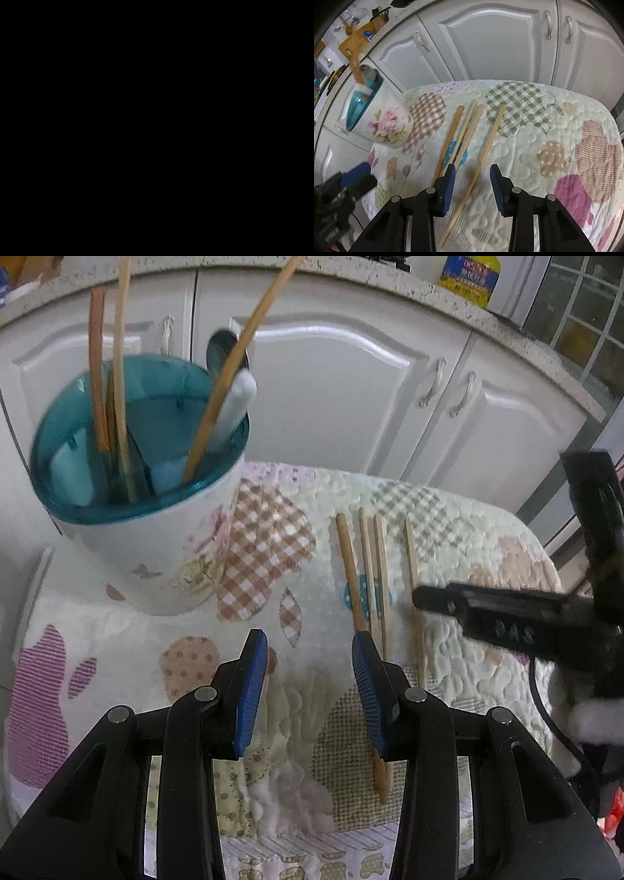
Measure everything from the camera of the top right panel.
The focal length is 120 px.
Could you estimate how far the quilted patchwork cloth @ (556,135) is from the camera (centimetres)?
13.4
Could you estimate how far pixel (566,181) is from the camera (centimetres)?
10.7
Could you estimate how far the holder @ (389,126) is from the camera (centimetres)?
16.8
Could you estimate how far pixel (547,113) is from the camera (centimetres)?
15.0
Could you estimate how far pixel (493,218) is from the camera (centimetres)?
11.9
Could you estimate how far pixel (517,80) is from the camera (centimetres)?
42.8
